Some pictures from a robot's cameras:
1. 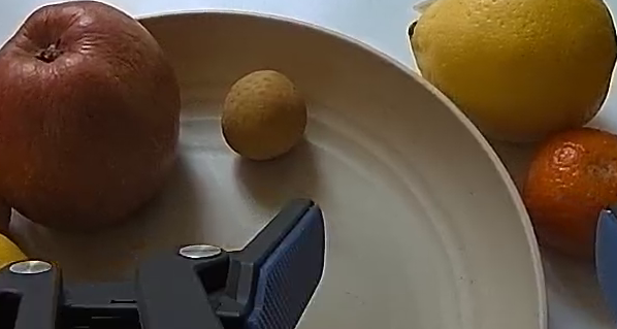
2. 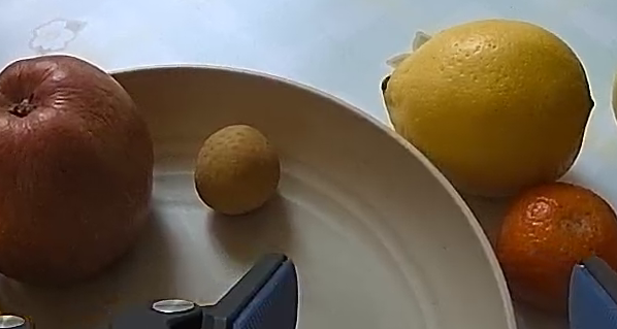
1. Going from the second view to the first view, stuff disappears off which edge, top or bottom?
top
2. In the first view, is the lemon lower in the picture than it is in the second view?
no
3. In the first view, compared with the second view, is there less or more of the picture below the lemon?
more
